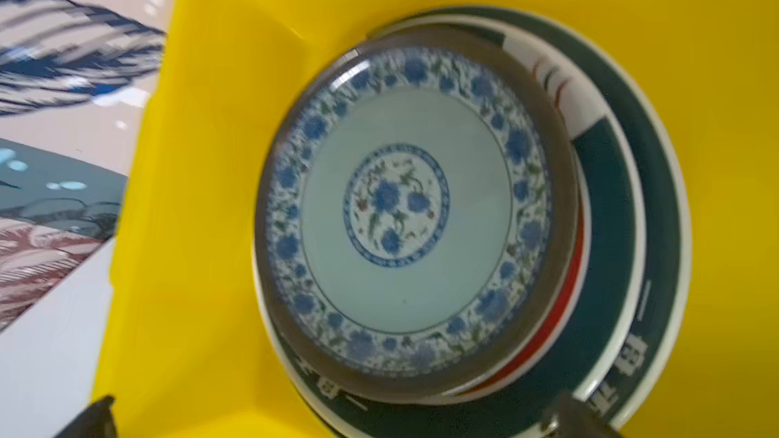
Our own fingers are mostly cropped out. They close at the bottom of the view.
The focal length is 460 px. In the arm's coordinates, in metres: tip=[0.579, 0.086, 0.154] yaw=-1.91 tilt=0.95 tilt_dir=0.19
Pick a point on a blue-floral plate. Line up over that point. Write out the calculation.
Blue-floral plate: at (410, 213)
Going straight down, the gripper lands at: (490, 381)
Error right in the image ~ -0.031 m
Error up in the image ~ 0.064 m
Image right, in the arm's axes = (cos(yaw), sin(yaw)) = (cos(-1.91), sin(-1.91)) = (-0.333, -0.943)
Image up, in the arm's axes = (-sin(yaw), cos(yaw)) = (0.943, -0.333)
Move = error right * image right + error up * image up = -0.031 * (-0.333, -0.943) + 0.064 * (0.943, -0.333) = (0.071, 0.008) m
New position = tip + move = (0.579, 0.086) + (0.071, 0.008) = (0.650, 0.094) m
Distance to move = sqrt(0.071**2 + 0.008**2) = 0.071 m
Already lined up (within 0.02 m)? 0.071 >= 0.02, so no
